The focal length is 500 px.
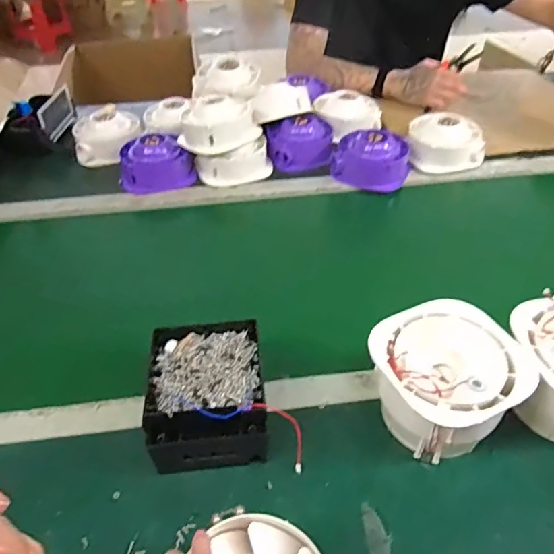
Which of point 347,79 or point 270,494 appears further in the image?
point 347,79

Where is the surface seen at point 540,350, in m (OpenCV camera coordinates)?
(0.263, 0.073, 0.497)

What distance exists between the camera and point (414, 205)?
3.708ft

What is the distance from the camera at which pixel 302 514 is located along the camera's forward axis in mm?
477

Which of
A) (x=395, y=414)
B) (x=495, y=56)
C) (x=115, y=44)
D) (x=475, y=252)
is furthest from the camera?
(x=495, y=56)

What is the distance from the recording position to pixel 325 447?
52.9 centimetres

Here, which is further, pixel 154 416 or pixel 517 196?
pixel 517 196

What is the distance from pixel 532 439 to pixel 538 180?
0.77 metres

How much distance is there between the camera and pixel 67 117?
1.07m

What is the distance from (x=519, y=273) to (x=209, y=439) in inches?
30.41

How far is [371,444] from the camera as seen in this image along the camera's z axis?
0.53m

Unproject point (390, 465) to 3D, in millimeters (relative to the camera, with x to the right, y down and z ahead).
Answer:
(118, 195, 514)

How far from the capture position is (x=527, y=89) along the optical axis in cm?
107.6

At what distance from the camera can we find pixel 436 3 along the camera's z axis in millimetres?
1280

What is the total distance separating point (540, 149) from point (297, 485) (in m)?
0.85

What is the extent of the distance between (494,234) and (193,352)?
0.78 meters

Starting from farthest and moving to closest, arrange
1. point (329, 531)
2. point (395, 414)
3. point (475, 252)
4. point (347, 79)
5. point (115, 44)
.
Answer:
point (115, 44), point (347, 79), point (475, 252), point (395, 414), point (329, 531)

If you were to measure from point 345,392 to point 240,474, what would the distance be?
6.03 inches

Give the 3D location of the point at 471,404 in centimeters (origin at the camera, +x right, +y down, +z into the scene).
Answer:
(17.9, 11.8, 45.7)

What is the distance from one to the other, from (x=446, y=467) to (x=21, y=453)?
0.44 metres

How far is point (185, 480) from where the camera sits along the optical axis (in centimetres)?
50.2

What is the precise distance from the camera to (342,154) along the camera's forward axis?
90.1 cm
